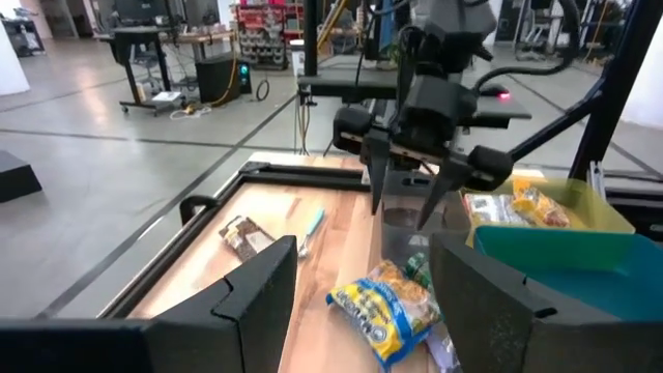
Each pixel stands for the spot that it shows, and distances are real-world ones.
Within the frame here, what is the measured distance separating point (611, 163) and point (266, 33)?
4694 millimetres

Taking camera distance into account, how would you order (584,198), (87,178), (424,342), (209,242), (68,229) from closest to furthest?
(424,342) < (209,242) < (584,198) < (68,229) < (87,178)

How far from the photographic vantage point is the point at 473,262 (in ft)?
0.273

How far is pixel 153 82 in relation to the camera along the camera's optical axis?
4.431m

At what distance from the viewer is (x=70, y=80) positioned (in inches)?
195.76

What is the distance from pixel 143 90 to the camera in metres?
4.262

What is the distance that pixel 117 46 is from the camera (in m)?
3.439

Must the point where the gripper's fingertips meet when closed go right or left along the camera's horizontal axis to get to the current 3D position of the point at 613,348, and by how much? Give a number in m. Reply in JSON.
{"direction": "right", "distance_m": 0.027}

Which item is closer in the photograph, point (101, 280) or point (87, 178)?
point (101, 280)

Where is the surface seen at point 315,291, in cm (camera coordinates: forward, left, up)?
(49.6, 2.8, -15.1)

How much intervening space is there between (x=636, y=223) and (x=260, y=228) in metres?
0.744

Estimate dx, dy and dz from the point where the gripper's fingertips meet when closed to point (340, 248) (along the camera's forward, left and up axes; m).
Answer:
(0.475, 0.000, -0.082)

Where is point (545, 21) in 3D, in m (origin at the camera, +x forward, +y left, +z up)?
(5.424, -3.450, 2.755)

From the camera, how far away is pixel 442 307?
0.316ft

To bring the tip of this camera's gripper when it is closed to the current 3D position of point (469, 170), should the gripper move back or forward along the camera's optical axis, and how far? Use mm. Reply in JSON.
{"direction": "forward", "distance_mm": 218}

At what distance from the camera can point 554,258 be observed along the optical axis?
0.529 metres

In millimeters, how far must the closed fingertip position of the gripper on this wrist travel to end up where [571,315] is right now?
60

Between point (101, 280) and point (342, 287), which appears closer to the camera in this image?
point (342, 287)

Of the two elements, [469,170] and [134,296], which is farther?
[134,296]

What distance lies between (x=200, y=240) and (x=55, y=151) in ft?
11.472

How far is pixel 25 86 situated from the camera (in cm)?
456.5

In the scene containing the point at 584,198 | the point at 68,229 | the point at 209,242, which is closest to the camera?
the point at 209,242

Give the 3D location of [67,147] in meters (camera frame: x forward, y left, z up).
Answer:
(3.216, 2.585, 0.408)

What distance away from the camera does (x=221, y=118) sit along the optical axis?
12.980 ft

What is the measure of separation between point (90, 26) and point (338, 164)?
6617 mm

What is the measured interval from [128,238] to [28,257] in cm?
51.4

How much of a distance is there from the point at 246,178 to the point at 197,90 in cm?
425.0
